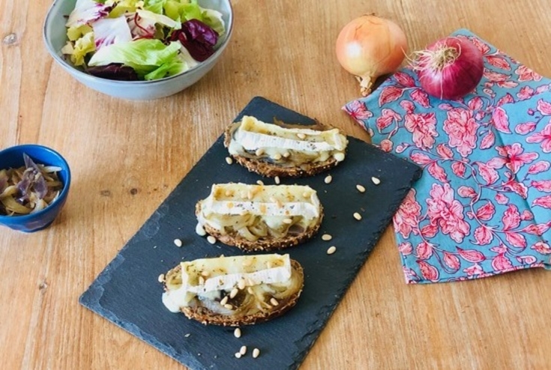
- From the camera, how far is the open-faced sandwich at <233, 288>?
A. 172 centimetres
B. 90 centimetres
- B
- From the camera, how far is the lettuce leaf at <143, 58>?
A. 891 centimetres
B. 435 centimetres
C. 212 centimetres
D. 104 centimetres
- D
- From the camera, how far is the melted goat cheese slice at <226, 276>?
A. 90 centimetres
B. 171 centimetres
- A
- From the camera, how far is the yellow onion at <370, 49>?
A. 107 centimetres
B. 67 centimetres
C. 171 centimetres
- A
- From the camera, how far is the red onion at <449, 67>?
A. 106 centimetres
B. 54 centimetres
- A
